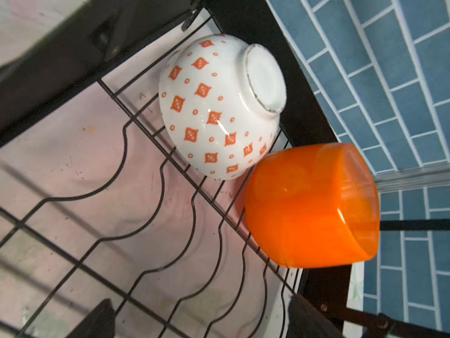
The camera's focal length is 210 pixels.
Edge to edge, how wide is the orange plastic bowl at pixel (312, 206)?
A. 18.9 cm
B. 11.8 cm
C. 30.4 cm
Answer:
B. 11.8 cm
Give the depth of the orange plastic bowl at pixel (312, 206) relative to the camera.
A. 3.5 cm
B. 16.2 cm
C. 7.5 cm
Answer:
B. 16.2 cm
